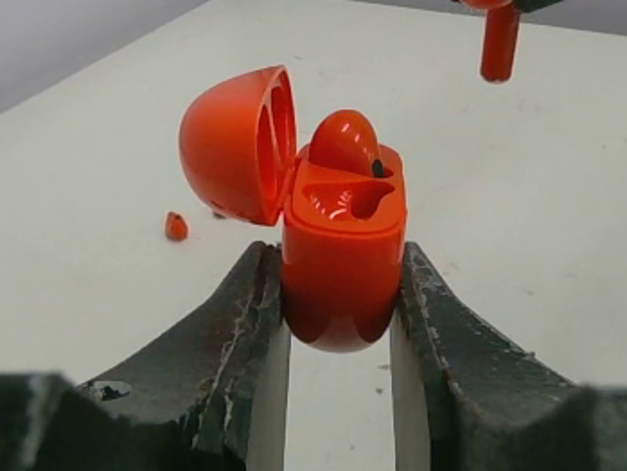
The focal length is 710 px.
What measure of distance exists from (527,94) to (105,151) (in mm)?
365

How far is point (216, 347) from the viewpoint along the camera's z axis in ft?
0.300

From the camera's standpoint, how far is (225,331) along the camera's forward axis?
3.83 inches

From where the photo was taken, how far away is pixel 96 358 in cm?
40.7

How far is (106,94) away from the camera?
0.675m

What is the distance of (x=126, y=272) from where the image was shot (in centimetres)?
46.4

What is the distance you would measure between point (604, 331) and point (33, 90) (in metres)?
0.583

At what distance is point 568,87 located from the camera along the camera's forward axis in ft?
1.982

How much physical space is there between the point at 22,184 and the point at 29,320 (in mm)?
164

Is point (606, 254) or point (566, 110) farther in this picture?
point (566, 110)

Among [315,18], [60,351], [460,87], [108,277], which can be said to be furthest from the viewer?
[315,18]

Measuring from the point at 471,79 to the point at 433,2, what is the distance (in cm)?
21.4

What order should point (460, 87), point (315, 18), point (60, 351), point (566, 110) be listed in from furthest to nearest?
point (315, 18), point (460, 87), point (566, 110), point (60, 351)

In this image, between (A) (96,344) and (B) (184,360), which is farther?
(A) (96,344)

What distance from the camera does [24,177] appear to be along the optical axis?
568mm

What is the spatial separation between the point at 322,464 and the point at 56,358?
0.169m

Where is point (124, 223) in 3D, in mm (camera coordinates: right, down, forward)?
(-134, -9, 507)

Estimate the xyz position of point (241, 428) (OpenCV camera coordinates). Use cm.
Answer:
(-0.8, 2.2, 8.4)

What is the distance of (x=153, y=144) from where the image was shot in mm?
592

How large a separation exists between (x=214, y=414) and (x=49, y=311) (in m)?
0.402

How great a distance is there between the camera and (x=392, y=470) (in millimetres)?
334

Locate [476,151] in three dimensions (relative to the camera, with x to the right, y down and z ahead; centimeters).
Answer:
(12.7, -6.5, 53.7)
